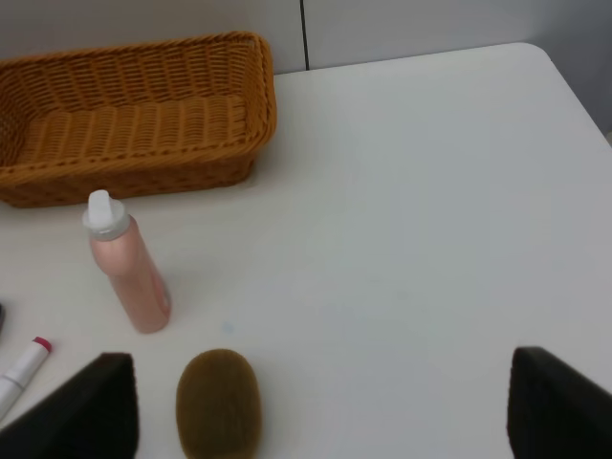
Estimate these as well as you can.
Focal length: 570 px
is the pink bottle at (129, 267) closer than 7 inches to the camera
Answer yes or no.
no
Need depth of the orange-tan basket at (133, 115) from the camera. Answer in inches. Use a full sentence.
Looking through the camera, the orange-tan basket at (133, 115) is about 24.7 inches away.
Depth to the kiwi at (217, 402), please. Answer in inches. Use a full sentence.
From the lens, the kiwi at (217, 402) is about 14.4 inches away.
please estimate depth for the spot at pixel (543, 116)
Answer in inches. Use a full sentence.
From where the picture was taken, the spot at pixel (543, 116) is about 22.5 inches away.
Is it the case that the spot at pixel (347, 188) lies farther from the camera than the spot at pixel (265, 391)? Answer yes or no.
yes
